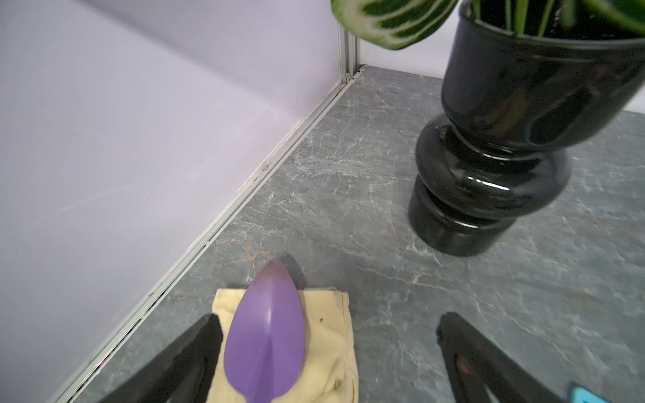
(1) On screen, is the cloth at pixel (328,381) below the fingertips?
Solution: yes
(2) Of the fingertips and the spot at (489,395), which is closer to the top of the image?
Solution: the fingertips
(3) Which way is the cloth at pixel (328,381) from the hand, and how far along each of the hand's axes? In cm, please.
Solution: right: 0.4 centimetres, down: 11.2 centimetres, forward: 3.5 centimetres
